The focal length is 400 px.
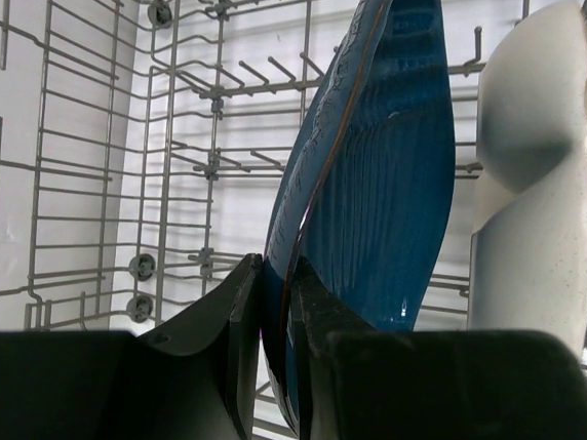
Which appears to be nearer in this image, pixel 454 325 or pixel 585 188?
pixel 585 188

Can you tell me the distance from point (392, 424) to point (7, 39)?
0.467 metres

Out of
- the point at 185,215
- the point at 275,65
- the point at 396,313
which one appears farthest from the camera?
the point at 185,215

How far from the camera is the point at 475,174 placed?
1.168 feet

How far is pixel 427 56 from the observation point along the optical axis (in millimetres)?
166

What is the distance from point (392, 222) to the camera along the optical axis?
184mm

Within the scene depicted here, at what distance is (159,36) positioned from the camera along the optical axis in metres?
0.501

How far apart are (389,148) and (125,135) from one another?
0.413 meters

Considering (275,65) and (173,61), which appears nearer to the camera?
(275,65)

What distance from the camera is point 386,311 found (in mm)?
191

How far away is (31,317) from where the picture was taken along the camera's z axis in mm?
396

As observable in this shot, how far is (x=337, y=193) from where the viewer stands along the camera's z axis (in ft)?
0.517

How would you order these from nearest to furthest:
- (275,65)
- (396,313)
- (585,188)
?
1. (585,188)
2. (396,313)
3. (275,65)

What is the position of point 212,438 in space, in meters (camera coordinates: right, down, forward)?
(-0.014, 0.038, 0.070)

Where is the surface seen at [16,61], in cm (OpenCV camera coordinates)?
(-26.1, -15.0, 37.3)

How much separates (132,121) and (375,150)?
415 mm

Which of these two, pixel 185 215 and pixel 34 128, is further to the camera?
pixel 185 215

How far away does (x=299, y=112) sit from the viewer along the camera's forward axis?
426 millimetres

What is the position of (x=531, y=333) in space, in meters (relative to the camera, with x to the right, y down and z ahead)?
(0.020, 0.010, 0.034)

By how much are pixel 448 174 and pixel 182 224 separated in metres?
0.335

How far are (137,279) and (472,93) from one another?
0.420 meters

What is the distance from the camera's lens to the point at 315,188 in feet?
0.367

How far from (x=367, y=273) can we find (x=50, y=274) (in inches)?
14.47
